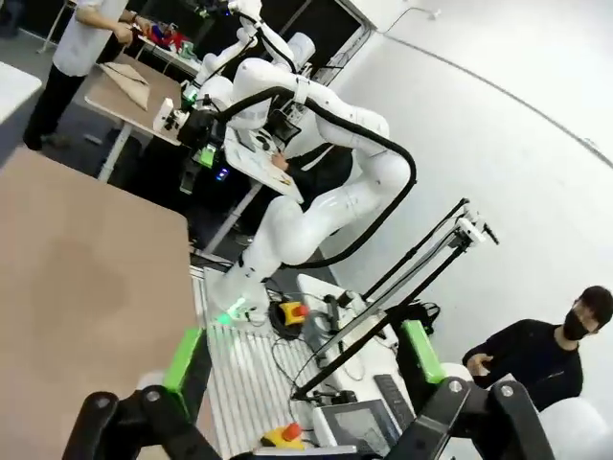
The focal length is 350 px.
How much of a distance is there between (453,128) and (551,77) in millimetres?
1129

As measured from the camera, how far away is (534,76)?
7.980ft

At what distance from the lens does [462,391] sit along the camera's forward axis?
3.99 inches

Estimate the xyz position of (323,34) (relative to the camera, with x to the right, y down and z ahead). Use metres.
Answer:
(0.279, -3.015, 4.587)

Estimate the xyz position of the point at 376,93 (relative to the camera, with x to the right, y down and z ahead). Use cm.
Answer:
(90.7, -179.1, 403.4)

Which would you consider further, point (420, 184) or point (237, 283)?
point (420, 184)

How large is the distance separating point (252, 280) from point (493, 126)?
272.6cm

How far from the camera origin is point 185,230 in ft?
3.353

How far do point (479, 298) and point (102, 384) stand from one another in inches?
100.30

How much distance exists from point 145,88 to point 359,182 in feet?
5.650

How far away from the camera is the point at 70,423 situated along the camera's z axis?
40.6 centimetres

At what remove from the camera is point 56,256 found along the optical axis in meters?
0.618

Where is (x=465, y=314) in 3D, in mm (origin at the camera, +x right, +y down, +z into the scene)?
(1248, 607, 2436)

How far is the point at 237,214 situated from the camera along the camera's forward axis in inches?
90.79

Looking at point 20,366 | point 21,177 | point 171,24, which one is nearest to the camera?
point 20,366

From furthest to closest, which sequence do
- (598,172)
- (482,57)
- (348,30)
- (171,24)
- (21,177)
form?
(348,30)
(171,24)
(482,57)
(598,172)
(21,177)

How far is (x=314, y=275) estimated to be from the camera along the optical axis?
3.393 metres

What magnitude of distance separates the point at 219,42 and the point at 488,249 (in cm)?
426.8

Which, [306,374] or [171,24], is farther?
[171,24]

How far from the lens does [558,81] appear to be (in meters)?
2.228

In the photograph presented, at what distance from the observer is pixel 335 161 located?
259.2cm

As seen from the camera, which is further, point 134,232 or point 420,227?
point 420,227

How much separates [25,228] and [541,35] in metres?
4.001
